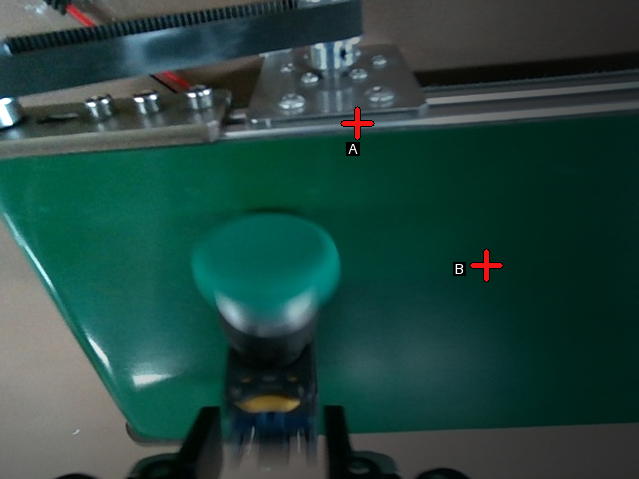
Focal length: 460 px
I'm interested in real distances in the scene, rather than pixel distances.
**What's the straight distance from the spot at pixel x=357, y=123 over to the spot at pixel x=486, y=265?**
6.5 cm

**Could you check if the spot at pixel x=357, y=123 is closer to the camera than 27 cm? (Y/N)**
Y

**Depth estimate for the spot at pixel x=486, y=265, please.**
15.0 cm

